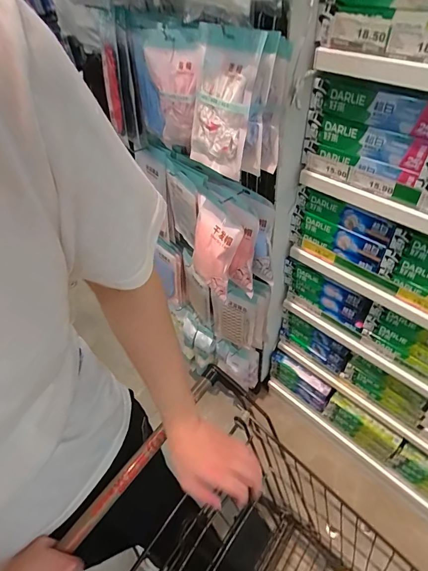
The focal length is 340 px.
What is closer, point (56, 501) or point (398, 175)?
point (56, 501)

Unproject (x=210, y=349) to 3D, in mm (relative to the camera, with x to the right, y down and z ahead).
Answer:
(-13, 225, 1205)

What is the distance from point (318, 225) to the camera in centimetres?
81.8

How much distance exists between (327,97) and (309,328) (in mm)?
679

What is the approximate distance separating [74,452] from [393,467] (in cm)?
107.6

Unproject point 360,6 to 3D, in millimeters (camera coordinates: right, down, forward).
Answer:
(228, -434, 532)

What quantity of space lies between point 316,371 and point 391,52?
36.75 inches

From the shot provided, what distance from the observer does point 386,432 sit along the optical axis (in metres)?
1.07

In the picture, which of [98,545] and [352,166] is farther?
[98,545]

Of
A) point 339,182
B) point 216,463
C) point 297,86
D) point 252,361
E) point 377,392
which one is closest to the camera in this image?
point 216,463

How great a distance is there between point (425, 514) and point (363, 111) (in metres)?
1.24

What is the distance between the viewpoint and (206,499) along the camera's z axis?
0.50 m

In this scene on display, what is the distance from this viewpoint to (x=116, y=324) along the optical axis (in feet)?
1.57

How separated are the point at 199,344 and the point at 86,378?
2.350 feet

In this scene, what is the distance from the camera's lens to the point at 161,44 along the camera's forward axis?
59.2cm

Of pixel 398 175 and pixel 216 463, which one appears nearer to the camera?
pixel 216 463

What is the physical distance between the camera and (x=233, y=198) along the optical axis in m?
0.72

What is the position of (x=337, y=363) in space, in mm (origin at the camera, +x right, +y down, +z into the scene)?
(397, 251, 1098)

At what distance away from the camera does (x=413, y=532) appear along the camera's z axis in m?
1.13

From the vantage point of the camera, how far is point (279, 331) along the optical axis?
1.22 metres

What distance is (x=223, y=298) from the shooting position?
0.78 m

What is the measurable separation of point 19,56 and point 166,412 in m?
0.46

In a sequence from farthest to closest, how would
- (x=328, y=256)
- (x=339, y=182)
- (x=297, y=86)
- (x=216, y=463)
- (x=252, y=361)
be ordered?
(x=252, y=361) → (x=328, y=256) → (x=339, y=182) → (x=297, y=86) → (x=216, y=463)
